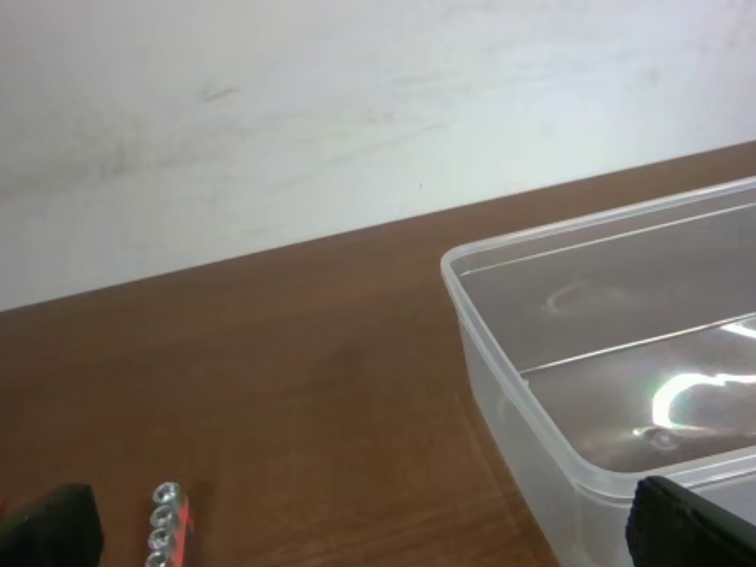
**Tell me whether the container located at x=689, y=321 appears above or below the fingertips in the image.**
above

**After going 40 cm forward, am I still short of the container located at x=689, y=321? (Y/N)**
N

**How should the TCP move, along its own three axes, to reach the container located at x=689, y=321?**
0.215 m right / 0.098 m down / 0.262 m forward

